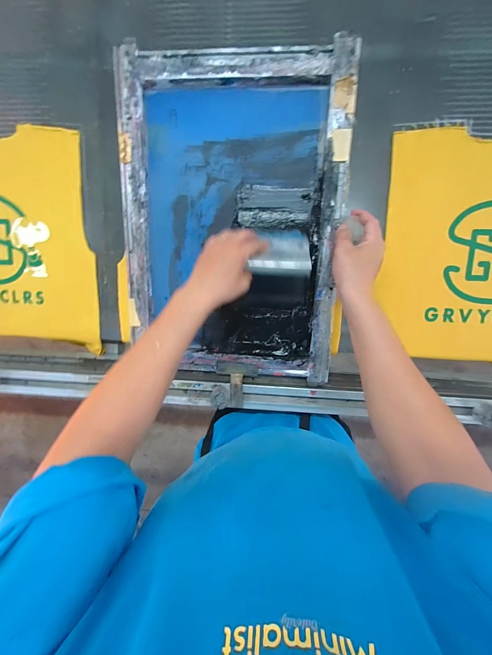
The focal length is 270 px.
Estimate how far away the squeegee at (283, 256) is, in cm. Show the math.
Edge pixels: (247, 262), (311, 263)
Physical size ≈ 10.8 cm
Size in the image = √((311 − 247)² + (263 − 262)²) = 64 px
Distance = focal length × physical size / size in the image = 270 × 10.8 / 64 = 45.6 cm
